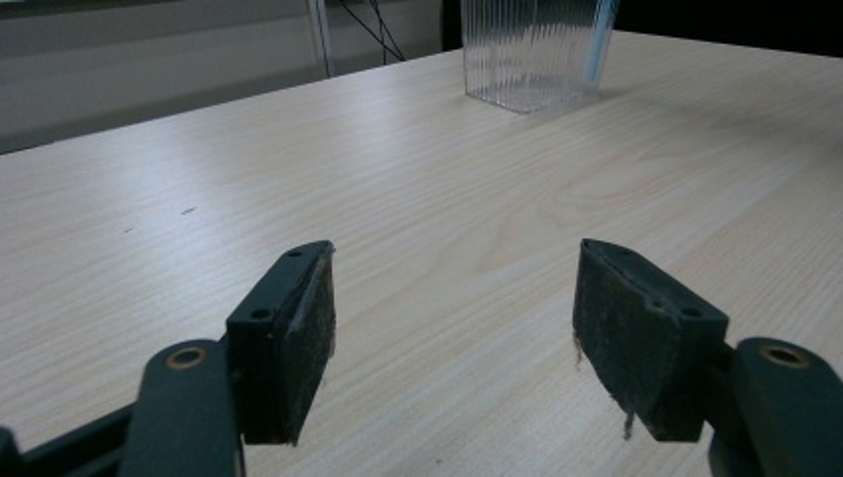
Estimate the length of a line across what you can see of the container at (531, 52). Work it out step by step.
Real size ~ 11.8 cm
Edge pixels: (464, 56), (605, 56)
Apparent size = 605 - 464 = 141 px
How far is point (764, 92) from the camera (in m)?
0.37
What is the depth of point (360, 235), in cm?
22.5
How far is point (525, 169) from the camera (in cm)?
27.5
